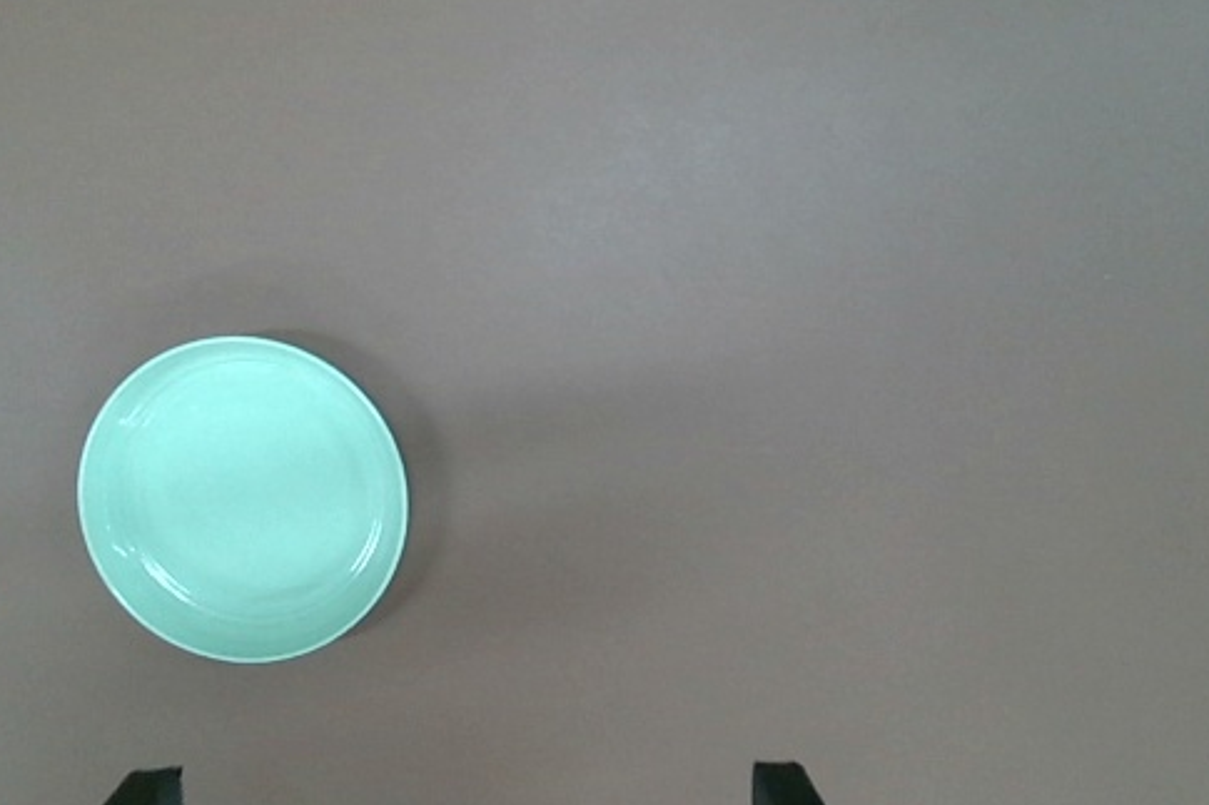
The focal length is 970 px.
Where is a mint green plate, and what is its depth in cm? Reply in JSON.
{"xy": [240, 477], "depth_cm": 59.2}
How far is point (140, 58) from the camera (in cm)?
56.2
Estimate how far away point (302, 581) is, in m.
0.598
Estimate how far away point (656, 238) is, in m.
0.570
